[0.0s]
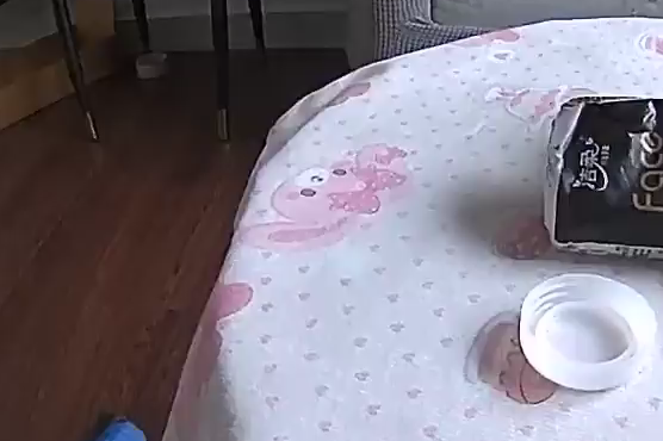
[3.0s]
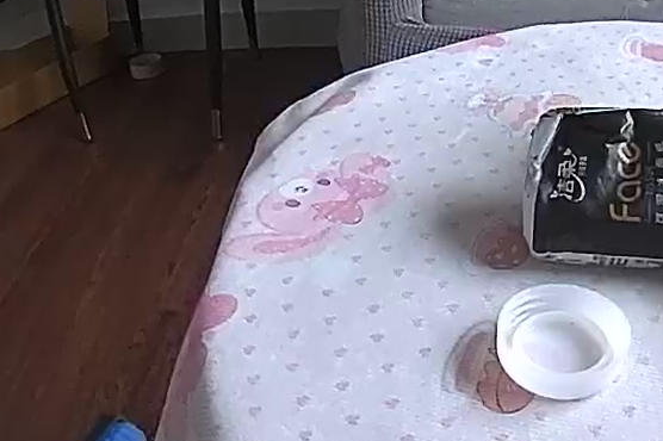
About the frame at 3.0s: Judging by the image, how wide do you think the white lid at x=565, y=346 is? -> About 0.041 m, judging by the image.
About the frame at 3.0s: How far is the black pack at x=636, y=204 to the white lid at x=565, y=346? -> I'd say 0.057 m.
